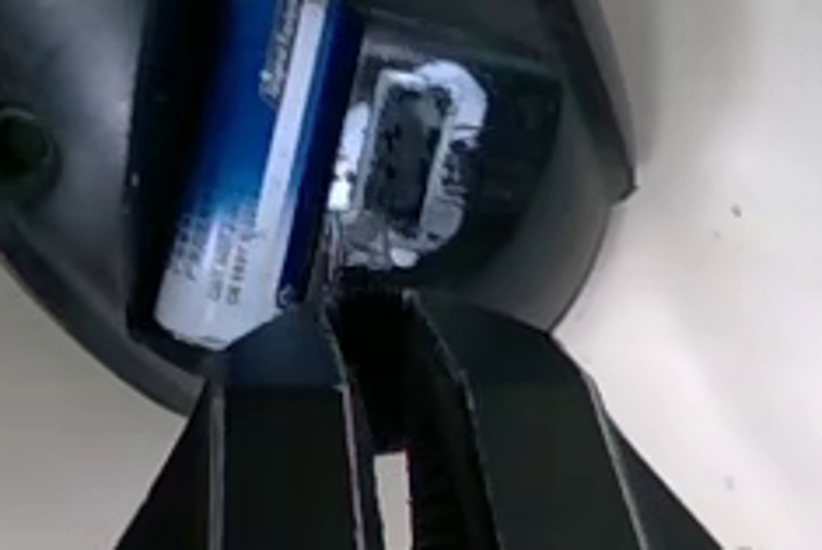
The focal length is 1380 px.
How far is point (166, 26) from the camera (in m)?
0.119
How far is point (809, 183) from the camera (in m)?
0.140
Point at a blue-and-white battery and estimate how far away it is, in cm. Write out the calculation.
Pixel: (288, 40)
Endpoints: (197, 156), (323, 185)
Span in the image = sqrt((323 - 197)^2 + (185 - 156)^2) = 129 px
True span: about 1.2 cm
Depth = focal length * true span / span in the image = 1380 * 1.2 / 129 = 12.8 cm
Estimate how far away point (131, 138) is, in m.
0.121
